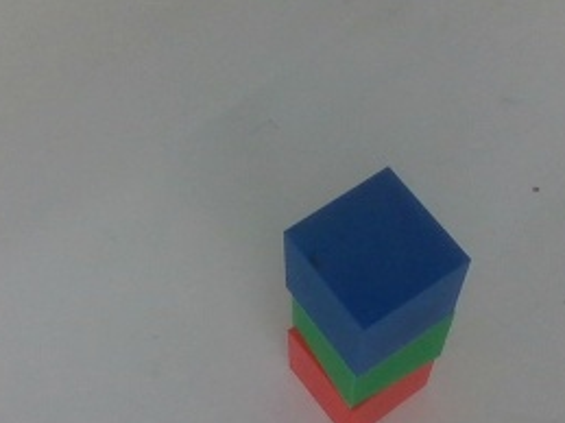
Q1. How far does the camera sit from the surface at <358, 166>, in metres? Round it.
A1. 0.57

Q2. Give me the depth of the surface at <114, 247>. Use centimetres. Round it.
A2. 55

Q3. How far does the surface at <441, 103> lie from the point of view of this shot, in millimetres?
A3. 587

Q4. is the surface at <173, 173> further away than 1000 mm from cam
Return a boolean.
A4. False

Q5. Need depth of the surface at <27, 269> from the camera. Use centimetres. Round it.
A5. 54

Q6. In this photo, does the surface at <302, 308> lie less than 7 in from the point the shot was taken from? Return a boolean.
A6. False

